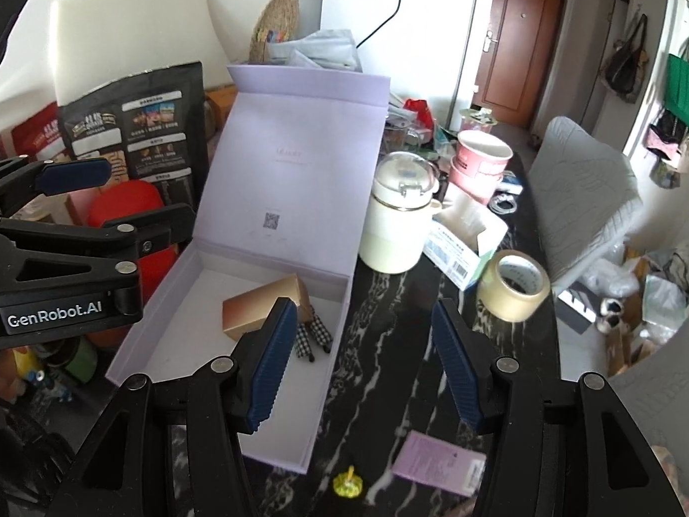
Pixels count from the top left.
Sanity check: how long is the white canister really? (in cm) Use a full sentence. -> In the real world, the longest dimension of the white canister is about 16.8 centimeters.
Say which is more distant from the camera: the small yellow ornament near (347, 485) or the white canister. Use a full sentence. -> Ranking the small yellow ornament near (347, 485) and the white canister by depth, the farther comes out as the white canister.
How about the white canister, does it exceed 6.1 centimeters across? Return a boolean. -> True
